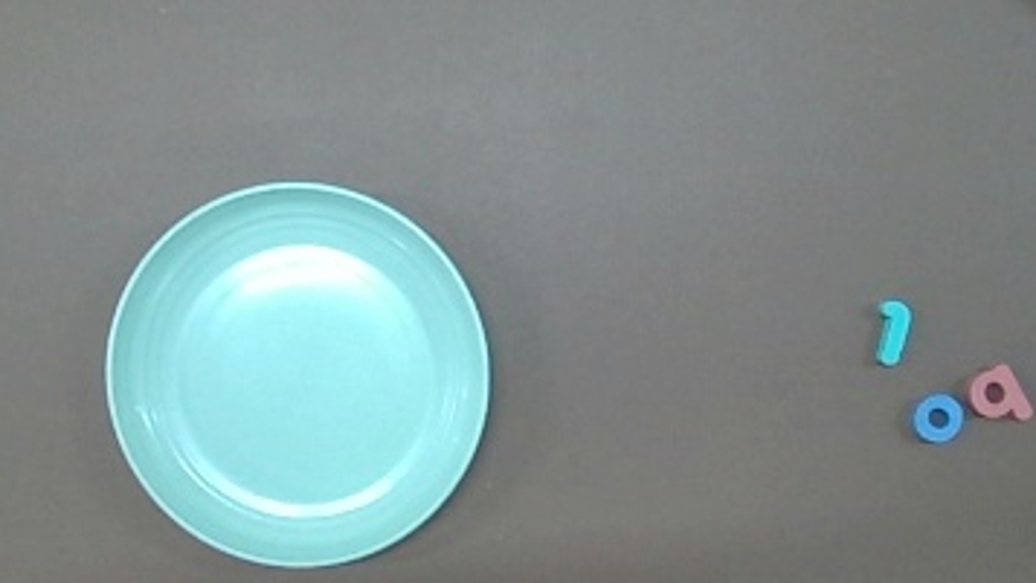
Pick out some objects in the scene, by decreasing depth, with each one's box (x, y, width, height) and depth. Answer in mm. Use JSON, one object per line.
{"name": "mint green plate", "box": [107, 183, 383, 385], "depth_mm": 596}
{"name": "blue letter", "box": [911, 394, 55, 50], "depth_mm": 585}

